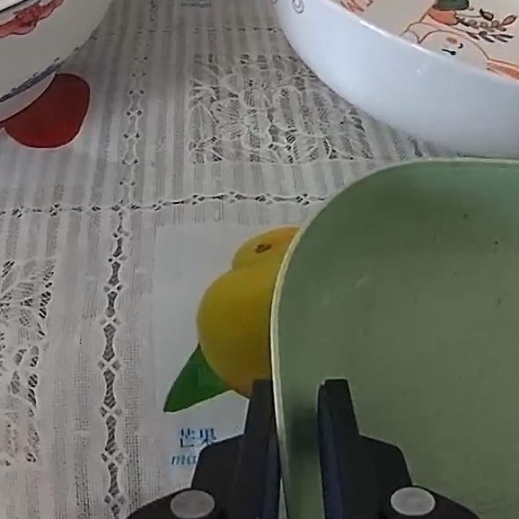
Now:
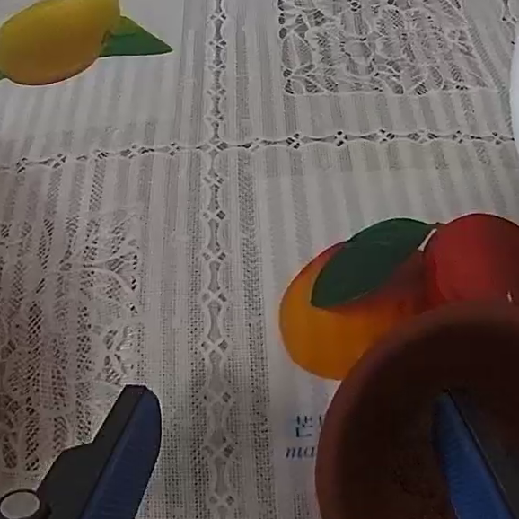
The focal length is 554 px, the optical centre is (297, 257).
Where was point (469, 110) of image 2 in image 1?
out of view
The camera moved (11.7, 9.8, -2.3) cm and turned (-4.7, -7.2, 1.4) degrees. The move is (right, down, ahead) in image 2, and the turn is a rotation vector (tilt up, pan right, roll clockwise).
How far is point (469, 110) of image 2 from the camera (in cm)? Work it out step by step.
Match in image 1: out of view, so can't triangulate
Depth by eye ≈ 18.4 cm
